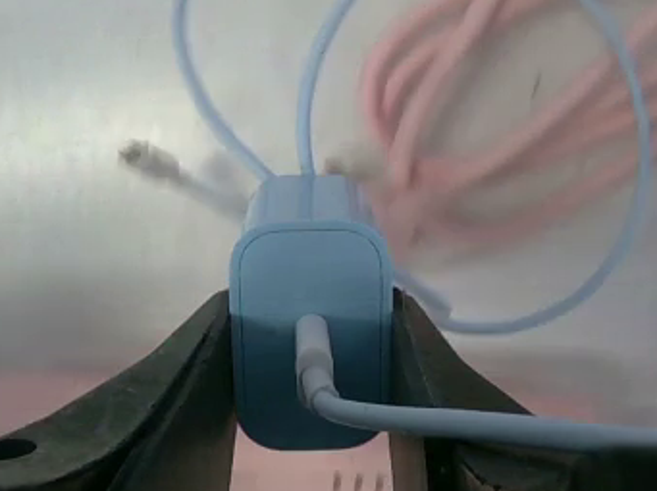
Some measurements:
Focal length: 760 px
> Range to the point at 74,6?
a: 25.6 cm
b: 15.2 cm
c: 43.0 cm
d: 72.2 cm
a: 25.6 cm
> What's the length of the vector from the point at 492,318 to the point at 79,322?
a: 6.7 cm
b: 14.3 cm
b: 14.3 cm
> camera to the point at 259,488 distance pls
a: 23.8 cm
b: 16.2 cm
a: 23.8 cm
